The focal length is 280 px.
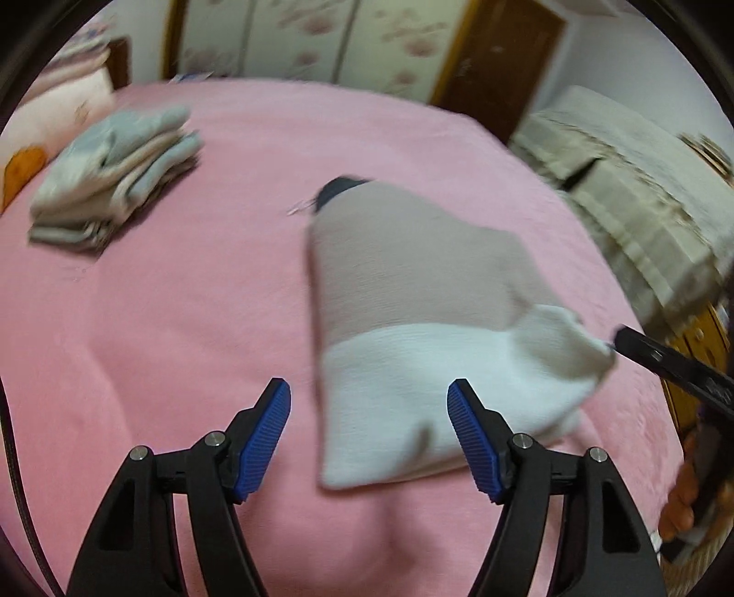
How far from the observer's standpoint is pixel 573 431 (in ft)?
0.649

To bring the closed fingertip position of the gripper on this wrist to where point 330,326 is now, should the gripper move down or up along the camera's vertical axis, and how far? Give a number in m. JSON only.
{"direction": "up", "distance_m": 0.025}

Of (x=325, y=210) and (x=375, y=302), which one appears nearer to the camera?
(x=375, y=302)

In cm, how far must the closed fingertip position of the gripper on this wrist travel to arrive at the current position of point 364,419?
3.2

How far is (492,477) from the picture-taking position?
0.063 meters

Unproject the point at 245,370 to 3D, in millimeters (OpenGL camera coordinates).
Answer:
(-81, -39, -174)

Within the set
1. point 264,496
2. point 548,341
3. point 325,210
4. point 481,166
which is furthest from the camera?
point 481,166

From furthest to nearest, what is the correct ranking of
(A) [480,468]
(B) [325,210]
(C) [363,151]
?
(C) [363,151] > (B) [325,210] > (A) [480,468]

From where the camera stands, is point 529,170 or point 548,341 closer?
point 548,341

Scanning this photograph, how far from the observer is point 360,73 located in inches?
52.24

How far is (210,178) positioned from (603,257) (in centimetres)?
78.1

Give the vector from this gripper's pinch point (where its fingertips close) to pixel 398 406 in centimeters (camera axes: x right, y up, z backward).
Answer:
(1.9, -1.8, -1.9)

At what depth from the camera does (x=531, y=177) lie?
2.135 feet

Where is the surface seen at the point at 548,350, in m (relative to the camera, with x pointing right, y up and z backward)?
(0.133, -0.028, -0.172)

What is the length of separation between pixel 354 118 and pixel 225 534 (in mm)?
795

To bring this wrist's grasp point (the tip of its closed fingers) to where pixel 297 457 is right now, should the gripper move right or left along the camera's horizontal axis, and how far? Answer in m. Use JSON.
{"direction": "left", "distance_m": 0.041}

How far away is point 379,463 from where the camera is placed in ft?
0.454

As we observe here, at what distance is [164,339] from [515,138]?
1.998 metres

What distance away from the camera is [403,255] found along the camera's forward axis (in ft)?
0.676

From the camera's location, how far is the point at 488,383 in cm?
15.8

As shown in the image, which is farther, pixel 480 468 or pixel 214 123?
pixel 214 123

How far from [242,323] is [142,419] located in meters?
0.104

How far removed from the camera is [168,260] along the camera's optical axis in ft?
0.698

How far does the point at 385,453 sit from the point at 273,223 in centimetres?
23.9

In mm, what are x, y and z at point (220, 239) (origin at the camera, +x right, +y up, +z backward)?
(-140, 70, -241)

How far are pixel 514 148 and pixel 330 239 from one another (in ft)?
5.902

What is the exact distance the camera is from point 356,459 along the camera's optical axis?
14.0cm
